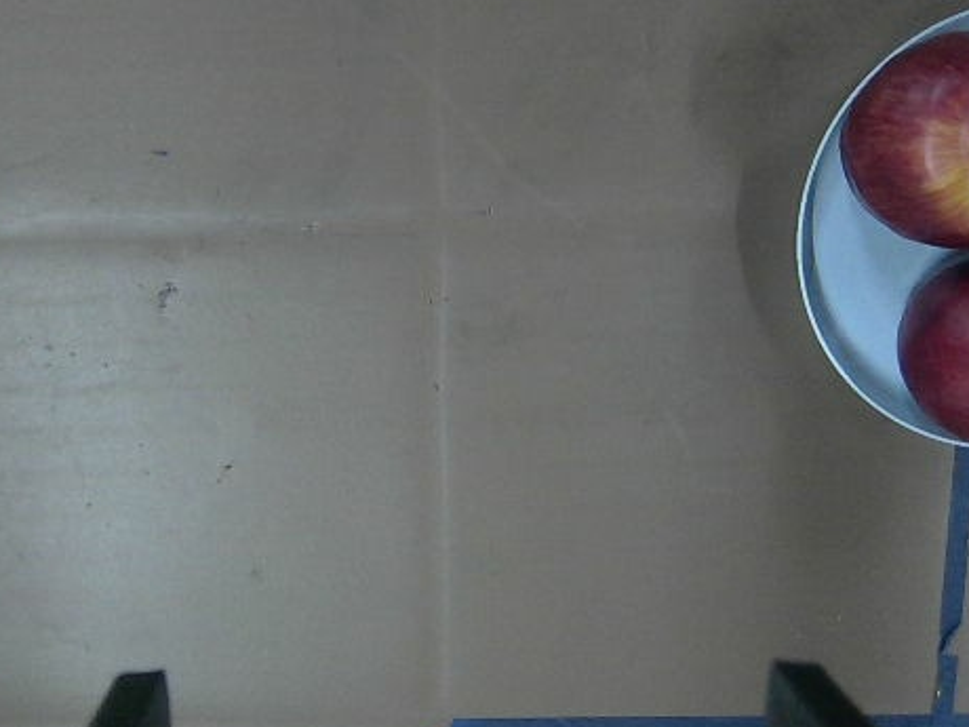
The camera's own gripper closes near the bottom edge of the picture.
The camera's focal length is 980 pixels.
What's the left-right and up-down distance between where the gripper is pointing and the plate at column 860, row 272? Reply in plain English. -> Getting the TCP in line with the plate at column 860, row 272 takes 180 mm right and 60 mm up.
